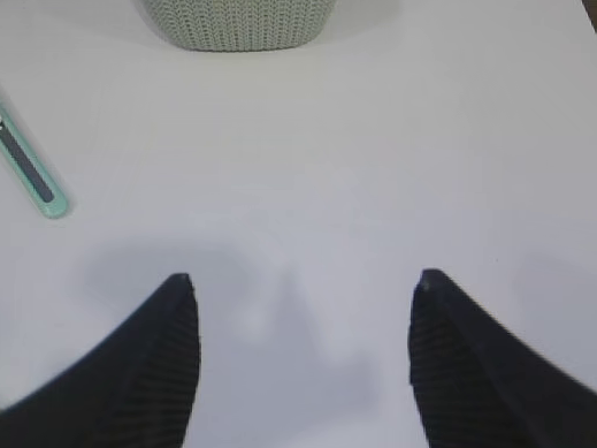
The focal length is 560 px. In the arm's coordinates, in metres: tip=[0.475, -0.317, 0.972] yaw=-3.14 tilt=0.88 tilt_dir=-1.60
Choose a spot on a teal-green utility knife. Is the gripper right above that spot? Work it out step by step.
Teal-green utility knife: at (43, 188)
Where the gripper would land: (281, 382)
Offset right in the picture ≈ -0.145 m
Offset up in the picture ≈ 0.111 m
Picture right, in the arm's axes = (cos(yaw), sin(yaw)) = (cos(-3.14), sin(-3.14)) = (-1.000, -0.002)
Picture up, in the arm's axes = (-sin(yaw), cos(yaw)) = (0.002, -1.000)
Move = offset right × picture right + offset up × picture up = -0.145 × (-1.000, -0.002) + 0.111 × (0.002, -1.000) = (0.145, -0.111) m
Goal = tip + move = (0.475, -0.317) + (0.145, -0.111) = (0.620, -0.428) m
Distance to move = √(0.145² + (-0.111)²) = 0.183 m
Lined up (within 0.02 m)? 0.183 ≥ 0.02, so no
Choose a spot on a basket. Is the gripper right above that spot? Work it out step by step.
Basket: at (277, 9)
Where the gripper would land: (281, 382)
Offset right in the picture ≈ -0.005 m
Offset up in the picture ≈ 0.227 m
Picture right, in the arm's axes = (cos(yaw), sin(yaw)) = (cos(-3.14), sin(-3.14)) = (-1.000, -0.002)
Picture up, in the arm's axes = (-sin(yaw), cos(yaw)) = (0.002, -1.000)
Move = offset right × picture right + offset up × picture up = -0.005 × (-1.000, -0.002) + 0.227 × (0.002, -1.000) = (0.005, -0.227) m
Goal = tip + move = (0.475, -0.317) + (0.005, -0.227) = (0.480, -0.544) m
Distance to move = √(0.005² + (-0.227)²) = 0.227 m
Lined up (within 0.02 m)? 0.227 ≥ 0.02, so no
